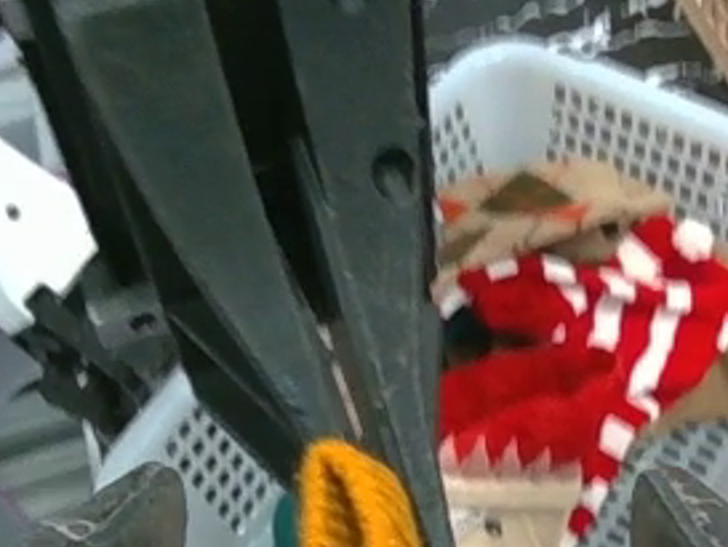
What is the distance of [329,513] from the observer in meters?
0.17

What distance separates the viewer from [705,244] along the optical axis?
1.927 feet

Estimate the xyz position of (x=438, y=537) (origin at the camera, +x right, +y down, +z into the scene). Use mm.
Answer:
(13, 46, 201)

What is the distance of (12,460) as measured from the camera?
2.180 ft

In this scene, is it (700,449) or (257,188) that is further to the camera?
(700,449)

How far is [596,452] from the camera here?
546mm

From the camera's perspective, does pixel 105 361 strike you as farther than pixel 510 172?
No

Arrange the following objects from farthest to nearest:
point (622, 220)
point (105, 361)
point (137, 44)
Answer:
point (622, 220), point (105, 361), point (137, 44)

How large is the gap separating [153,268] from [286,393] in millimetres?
33

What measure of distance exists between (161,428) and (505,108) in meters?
0.26

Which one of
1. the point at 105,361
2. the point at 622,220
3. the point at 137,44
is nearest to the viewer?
the point at 137,44

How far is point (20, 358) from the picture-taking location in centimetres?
69.9

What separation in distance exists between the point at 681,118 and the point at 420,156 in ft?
1.38

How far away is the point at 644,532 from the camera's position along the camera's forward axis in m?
0.12

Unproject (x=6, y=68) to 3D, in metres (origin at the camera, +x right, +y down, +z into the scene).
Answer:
(-0.246, -0.141, 0.835)

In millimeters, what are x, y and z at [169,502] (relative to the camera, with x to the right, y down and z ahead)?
(-22, 26, 134)

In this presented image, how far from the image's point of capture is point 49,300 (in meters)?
0.52

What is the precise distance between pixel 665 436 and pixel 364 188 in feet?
1.44

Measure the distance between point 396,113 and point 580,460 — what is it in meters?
0.36

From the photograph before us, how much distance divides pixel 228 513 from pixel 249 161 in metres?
0.42

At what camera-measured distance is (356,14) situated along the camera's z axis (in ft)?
0.63

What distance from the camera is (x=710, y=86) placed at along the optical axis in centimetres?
74.2

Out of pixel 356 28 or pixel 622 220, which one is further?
pixel 622 220
